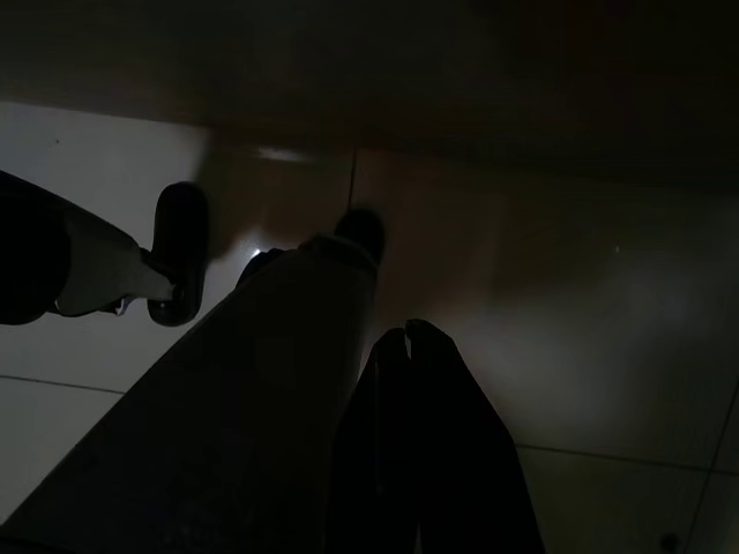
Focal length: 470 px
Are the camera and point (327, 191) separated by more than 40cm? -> yes
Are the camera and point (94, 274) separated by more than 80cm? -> no
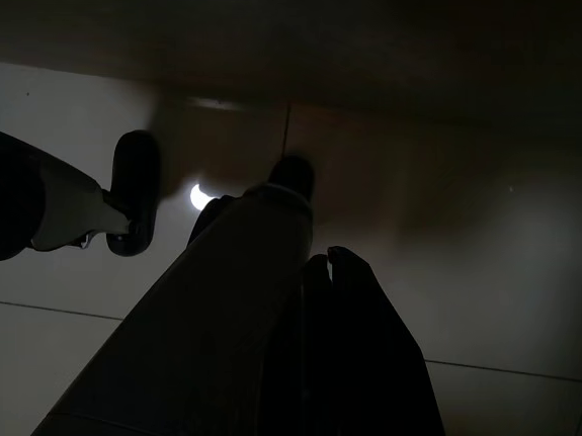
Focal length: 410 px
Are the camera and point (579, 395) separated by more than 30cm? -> yes
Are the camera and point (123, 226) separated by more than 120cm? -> no
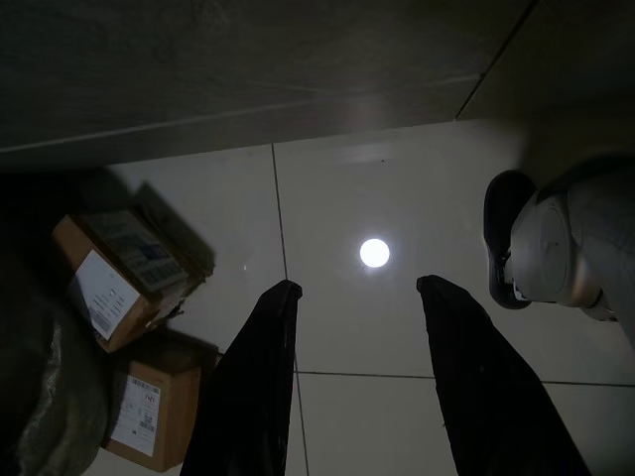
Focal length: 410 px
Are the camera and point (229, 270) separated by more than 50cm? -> yes
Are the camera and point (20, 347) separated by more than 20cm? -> yes
